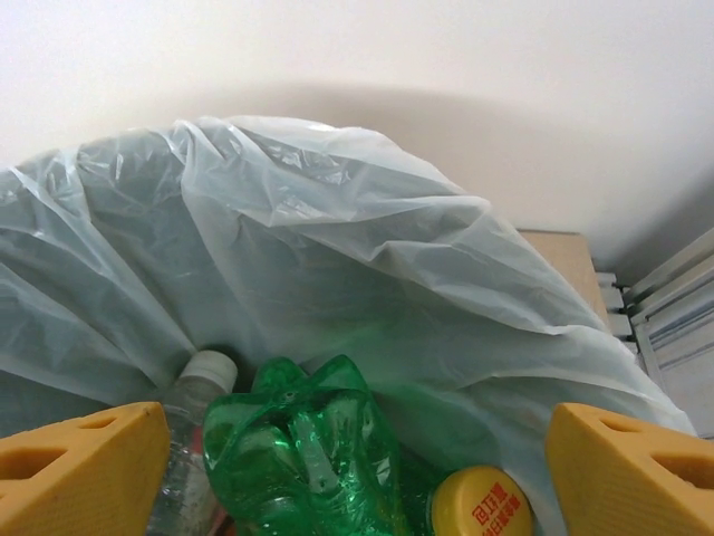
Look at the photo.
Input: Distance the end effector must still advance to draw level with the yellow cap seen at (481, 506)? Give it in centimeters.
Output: 1.6 cm
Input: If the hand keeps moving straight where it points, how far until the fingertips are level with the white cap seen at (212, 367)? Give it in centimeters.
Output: 11.1 cm
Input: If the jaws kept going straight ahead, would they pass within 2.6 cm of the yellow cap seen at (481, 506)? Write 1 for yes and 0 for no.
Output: 0
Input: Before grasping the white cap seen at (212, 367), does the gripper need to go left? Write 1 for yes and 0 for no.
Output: 1
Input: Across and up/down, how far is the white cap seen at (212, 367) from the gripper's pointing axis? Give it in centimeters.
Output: left by 7.6 cm and down by 7.8 cm
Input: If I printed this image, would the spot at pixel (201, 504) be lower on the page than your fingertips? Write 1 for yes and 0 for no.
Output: 1
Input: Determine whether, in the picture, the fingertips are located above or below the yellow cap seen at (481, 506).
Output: above
